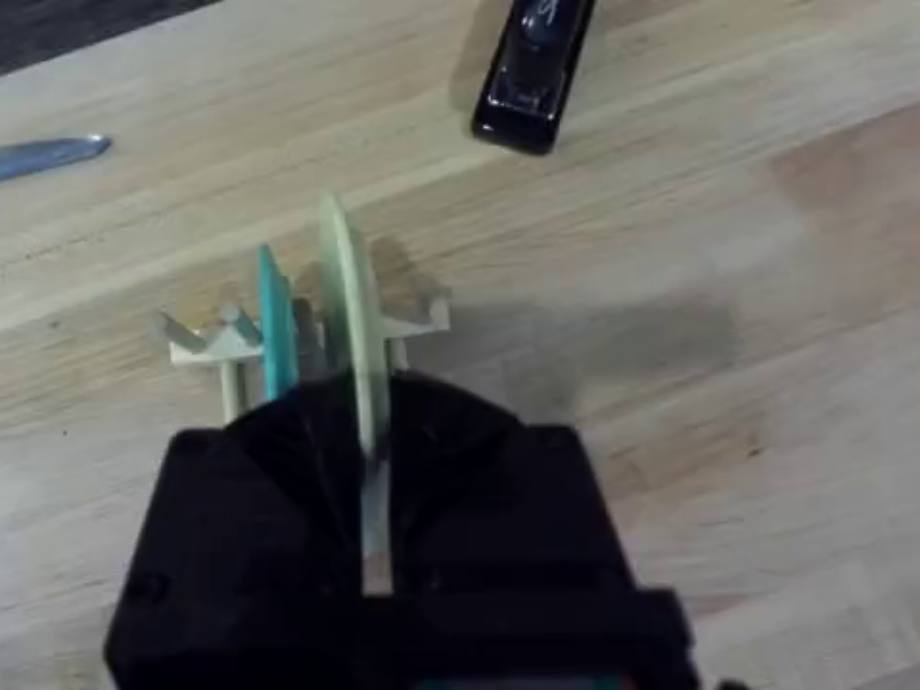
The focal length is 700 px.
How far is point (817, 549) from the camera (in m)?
0.30
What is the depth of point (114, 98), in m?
0.36
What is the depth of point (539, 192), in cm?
34.1
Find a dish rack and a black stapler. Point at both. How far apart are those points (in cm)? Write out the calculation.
Dish rack: pixel (207, 347), depth ≈ 32.1 cm
Black stapler: pixel (533, 75), depth ≈ 31.8 cm
Difference in the image plane ≈ 19.3 cm
Depth difference = 32.1 - 31.8 = 0.3 cm
Straight-line distance = sqrt(difference in the image plane^2 + depth difference^2) = sqrt(19.3^2 + 0.3^2) = 19.3 cm
